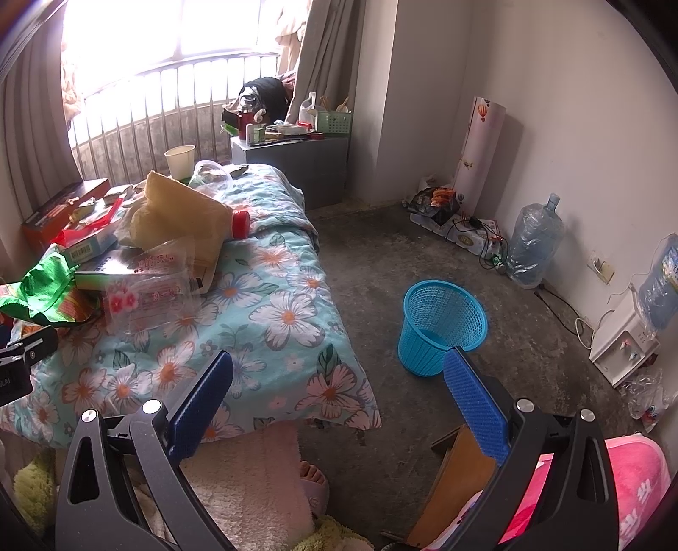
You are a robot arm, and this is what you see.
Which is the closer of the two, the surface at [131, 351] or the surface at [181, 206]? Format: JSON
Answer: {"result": "surface at [131, 351]"}
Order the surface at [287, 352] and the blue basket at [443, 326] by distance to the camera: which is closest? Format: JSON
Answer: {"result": "surface at [287, 352]"}
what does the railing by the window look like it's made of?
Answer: It looks like it's made of metal.
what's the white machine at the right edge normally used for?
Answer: It's normally used for dispensing drinking water.
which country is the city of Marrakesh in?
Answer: Morocco
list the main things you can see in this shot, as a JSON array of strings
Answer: ["bed with floral cover", "blue basket", "large water bottles", "water dispenser", "power strips and cables", "curtains", "window railing", "grey cabinet", "green basket", "plastic bags", "pink fabric", "gripper fingers"]
